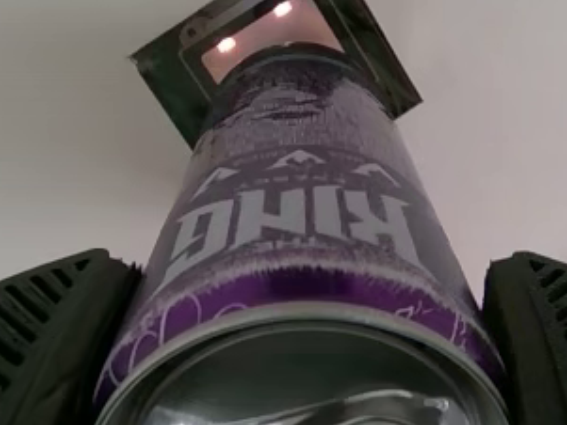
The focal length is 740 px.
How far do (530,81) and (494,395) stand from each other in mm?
162

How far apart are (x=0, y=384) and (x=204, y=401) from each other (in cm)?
2.5

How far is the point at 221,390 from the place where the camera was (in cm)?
9.3

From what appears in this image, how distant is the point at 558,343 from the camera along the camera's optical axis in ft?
0.307

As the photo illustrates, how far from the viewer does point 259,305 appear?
0.091 metres

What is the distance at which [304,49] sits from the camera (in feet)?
0.720

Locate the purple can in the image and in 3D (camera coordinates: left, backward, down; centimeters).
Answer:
[298, 219], at (-0.2, -10.5, 0.1)

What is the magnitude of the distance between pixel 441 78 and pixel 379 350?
0.510 ft

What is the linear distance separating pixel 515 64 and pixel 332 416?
169 mm

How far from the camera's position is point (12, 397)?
0.298ft

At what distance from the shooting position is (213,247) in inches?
4.05

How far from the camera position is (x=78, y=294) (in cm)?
11.2

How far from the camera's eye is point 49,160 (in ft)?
0.783

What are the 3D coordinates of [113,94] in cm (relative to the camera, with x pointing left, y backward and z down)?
(5.2, -23.3, -3.6)

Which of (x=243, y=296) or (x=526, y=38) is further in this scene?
(x=526, y=38)

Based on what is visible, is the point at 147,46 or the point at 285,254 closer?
the point at 285,254

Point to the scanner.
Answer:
[279, 19]

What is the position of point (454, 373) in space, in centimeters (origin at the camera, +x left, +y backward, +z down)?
(-2.2, -9.2, 2.1)
